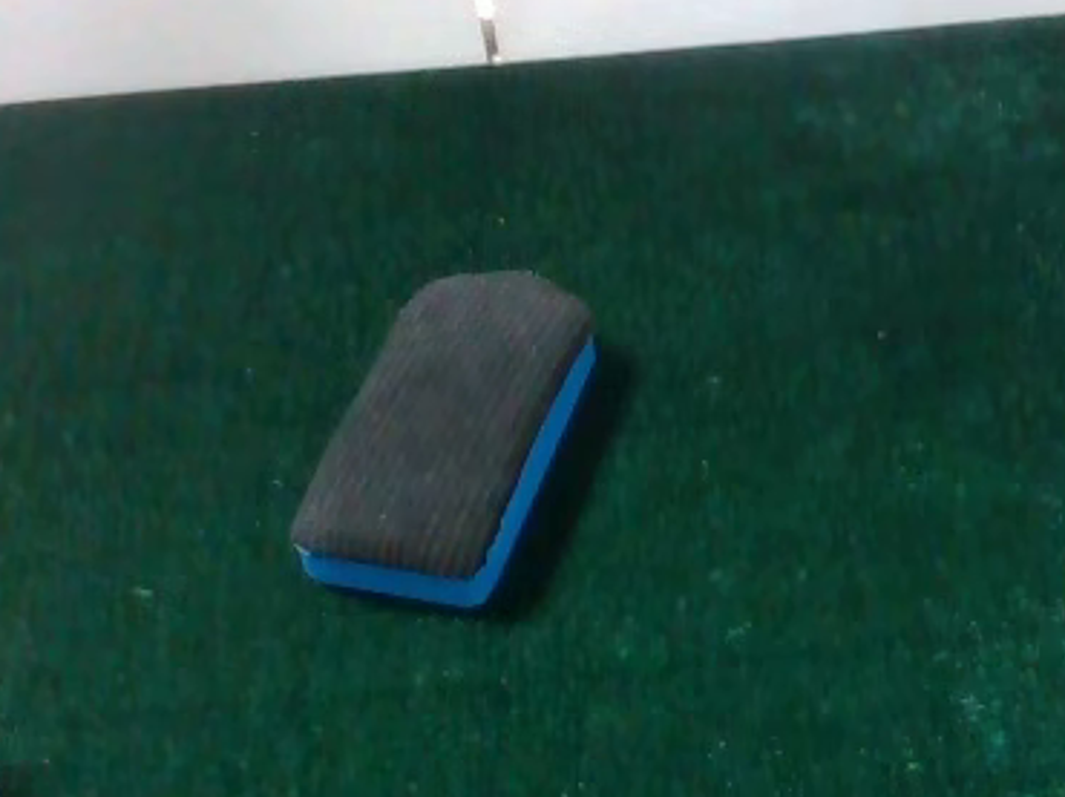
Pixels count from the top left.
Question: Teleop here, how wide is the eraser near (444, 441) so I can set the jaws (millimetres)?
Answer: Around 58 millimetres, I'd say.

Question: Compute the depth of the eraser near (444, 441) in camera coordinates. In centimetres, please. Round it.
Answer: That's 48 centimetres.

